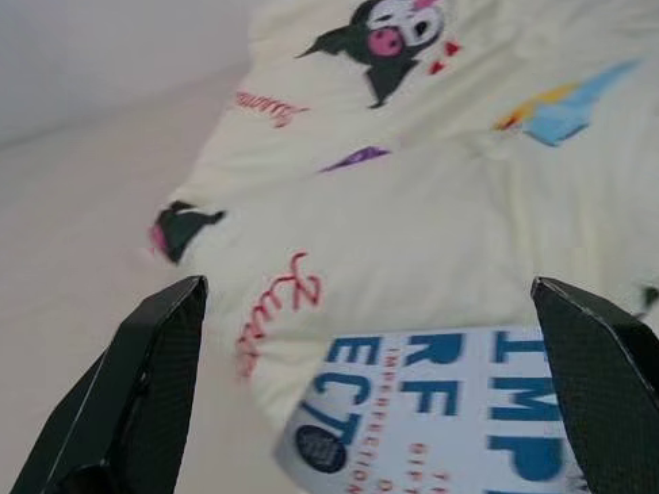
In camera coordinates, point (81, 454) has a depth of 2.6in.
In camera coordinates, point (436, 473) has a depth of 12.5in.
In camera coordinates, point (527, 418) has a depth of 12.4in.
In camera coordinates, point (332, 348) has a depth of 16.6in.
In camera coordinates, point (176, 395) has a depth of 3.6in.
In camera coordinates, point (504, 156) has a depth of 16.7in.
